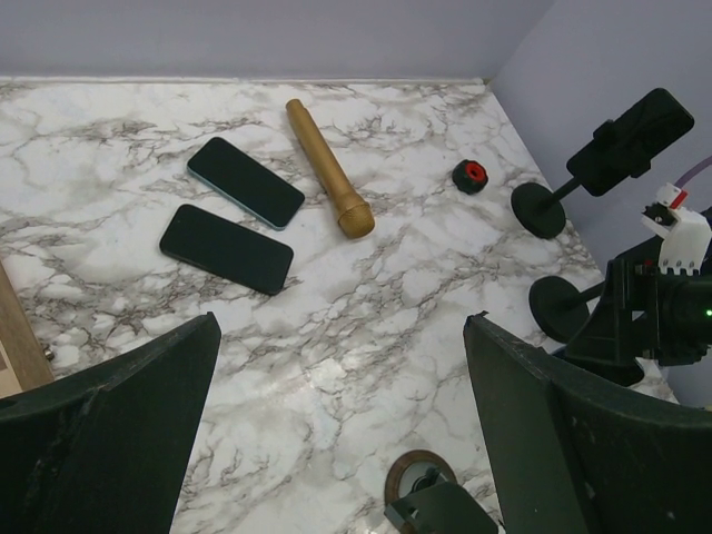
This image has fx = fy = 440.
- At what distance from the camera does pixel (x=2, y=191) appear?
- 17.9 in.
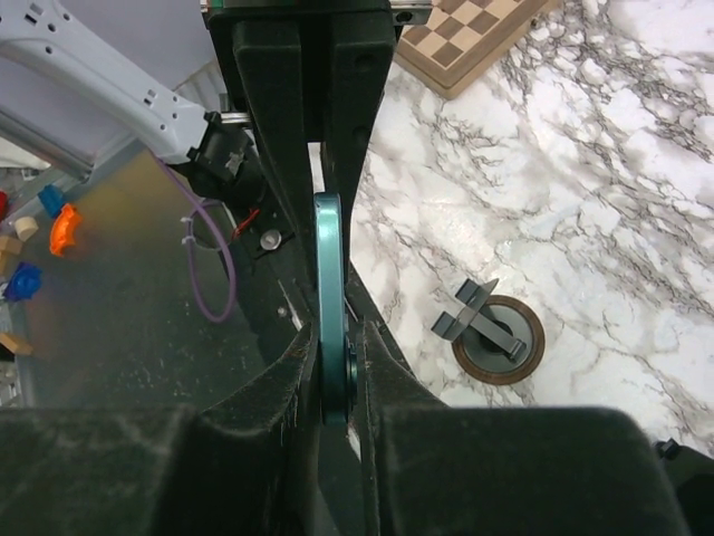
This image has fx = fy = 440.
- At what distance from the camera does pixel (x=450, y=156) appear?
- 21.5 in.
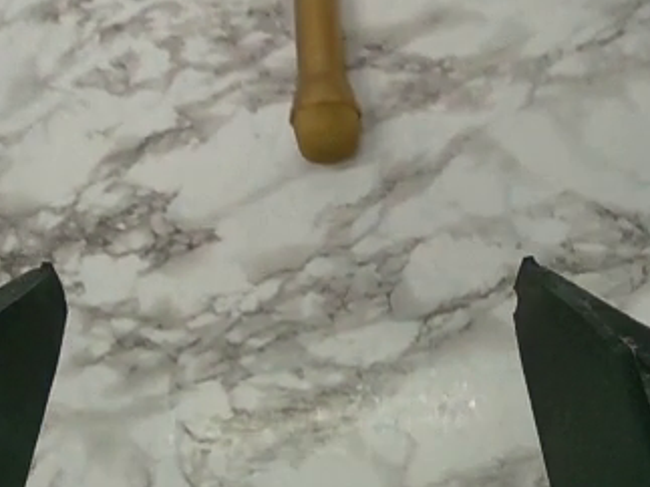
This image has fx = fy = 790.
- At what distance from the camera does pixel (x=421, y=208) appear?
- 20.8 in.
